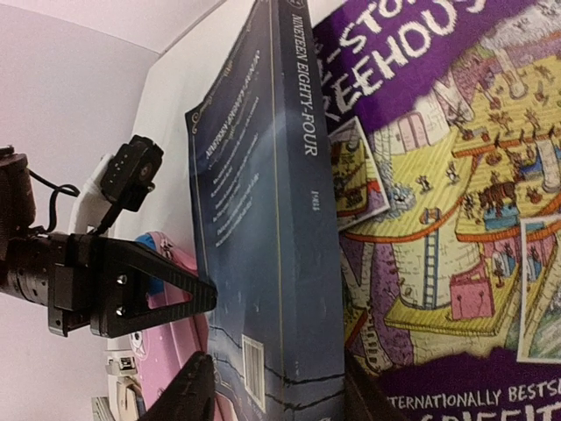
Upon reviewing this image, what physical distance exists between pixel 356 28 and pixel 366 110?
4.1 cm

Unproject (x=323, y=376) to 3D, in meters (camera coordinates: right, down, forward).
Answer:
(0.014, 0.047, 0.076)

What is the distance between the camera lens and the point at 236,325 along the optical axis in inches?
5.38

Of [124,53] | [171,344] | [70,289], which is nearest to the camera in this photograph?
[70,289]

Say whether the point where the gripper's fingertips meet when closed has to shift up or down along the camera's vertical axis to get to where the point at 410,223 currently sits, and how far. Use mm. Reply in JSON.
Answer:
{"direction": "up", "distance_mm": 47}

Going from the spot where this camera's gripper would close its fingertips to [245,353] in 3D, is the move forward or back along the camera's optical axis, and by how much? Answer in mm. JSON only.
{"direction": "forward", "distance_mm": 27}

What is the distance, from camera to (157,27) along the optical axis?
44.6cm

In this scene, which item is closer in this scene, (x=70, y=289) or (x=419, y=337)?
(x=419, y=337)

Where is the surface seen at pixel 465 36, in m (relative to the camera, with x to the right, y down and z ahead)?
(0.062, -0.057, 0.073)

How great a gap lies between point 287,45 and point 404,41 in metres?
0.04

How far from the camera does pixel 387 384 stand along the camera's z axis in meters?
0.08

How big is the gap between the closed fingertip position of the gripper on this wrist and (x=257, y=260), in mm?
39

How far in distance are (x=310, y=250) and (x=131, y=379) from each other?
0.41m

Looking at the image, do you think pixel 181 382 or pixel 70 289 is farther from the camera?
pixel 70 289

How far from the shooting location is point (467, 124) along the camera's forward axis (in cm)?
7.5

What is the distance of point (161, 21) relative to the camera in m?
0.43

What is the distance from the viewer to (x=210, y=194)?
0.19 meters

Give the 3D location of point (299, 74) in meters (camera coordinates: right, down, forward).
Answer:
(0.009, -0.049, 0.102)

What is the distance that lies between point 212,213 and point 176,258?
92mm

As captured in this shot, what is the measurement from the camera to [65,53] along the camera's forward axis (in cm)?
41.4

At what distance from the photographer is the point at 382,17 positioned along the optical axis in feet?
0.32

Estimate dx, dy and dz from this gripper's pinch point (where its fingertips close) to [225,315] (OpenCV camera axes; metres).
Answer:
(-0.029, 0.005, 0.062)

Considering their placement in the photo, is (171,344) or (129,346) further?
(129,346)

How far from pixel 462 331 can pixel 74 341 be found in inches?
24.47

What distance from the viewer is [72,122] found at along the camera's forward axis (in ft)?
1.46

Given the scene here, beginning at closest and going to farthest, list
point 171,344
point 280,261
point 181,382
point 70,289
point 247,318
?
point 181,382, point 280,261, point 247,318, point 70,289, point 171,344

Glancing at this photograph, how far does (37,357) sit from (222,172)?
56.6 cm
